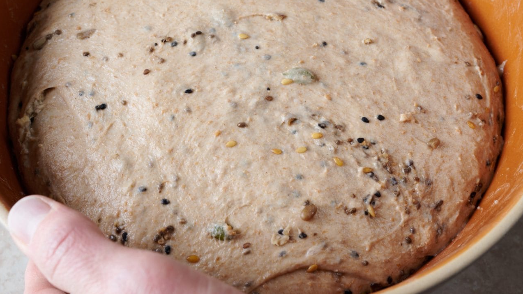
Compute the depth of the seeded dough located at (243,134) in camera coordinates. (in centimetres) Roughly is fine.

37 cm from the camera.

